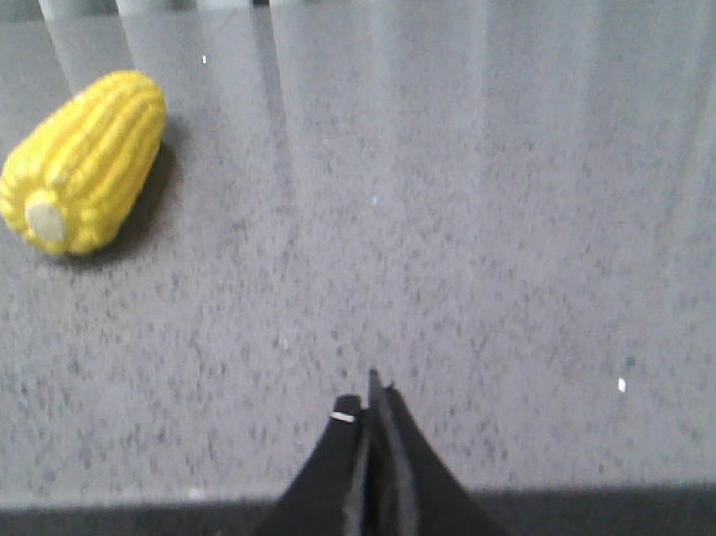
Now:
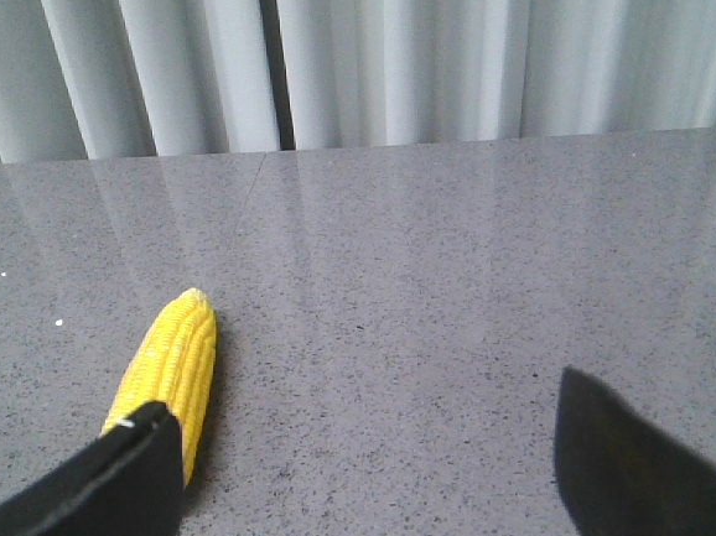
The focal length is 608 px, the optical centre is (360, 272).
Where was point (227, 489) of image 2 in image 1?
[170, 238]
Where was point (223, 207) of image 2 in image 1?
[186, 45]
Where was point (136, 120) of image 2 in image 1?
out of view
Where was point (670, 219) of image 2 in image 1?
[679, 35]
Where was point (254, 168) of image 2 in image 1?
[222, 19]
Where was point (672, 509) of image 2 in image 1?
on the gripper
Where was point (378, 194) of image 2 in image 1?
[358, 31]
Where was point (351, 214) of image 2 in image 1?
[327, 45]
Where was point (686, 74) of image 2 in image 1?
out of view
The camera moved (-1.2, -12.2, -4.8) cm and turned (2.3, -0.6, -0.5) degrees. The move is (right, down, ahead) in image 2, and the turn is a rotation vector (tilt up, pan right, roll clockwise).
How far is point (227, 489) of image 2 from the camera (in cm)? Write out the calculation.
Match in image 1: (170, 238)
Lens distortion: small
With the camera's turn undone = (170, 238) rotated by (-2.3, 0.6, 0.5) degrees = (177, 261)
Shift in y = 261 − 489 = -228 px
Pixels from centre = 261 − 272 = -11 px
Depth = (focal length × move down − pixels from centre × move ahead) / shift = (608 × (-12.2) − (-11) × (-4.8)) / (-228) = (-7417.6 − 52.8) / (-228) = -7470.4 / (-228) = 32.8 cm
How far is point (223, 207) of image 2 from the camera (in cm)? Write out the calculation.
Match in image 1: (186, 45)
Lens distortion: small
With the camera's turn undone = (186, 45) rotated by (-2.3, 0.6, 0.5) degrees = (197, 72)
Shift in y = 72 − 207 = -135 px
Pixels from centre = 72 − 272 = -200 px
Depth = (focal length × move down − pixels from centre × move ahead) / shift = (608 × (-12.2) − (-200) × (-4.8)) / (-135) = (-7417.6 − 960) / (-135) = -8377.6 / (-135) = 62.1 cm
